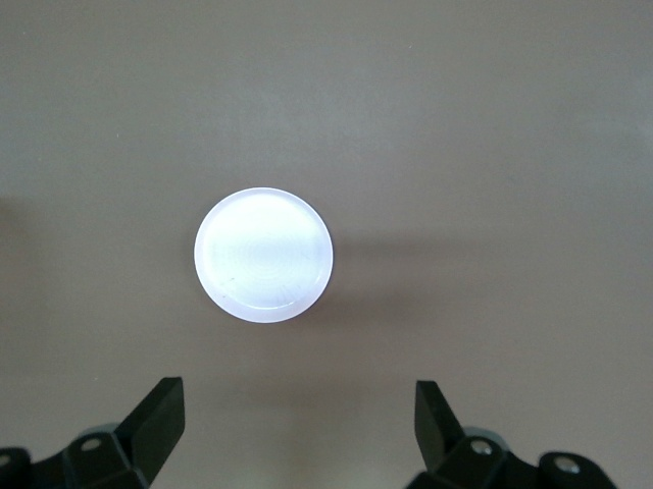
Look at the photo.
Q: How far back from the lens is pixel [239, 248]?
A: 543mm
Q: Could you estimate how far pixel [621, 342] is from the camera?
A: 582mm
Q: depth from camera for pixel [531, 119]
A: 526mm
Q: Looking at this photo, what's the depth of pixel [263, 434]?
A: 594mm
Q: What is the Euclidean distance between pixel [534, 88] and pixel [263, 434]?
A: 623mm
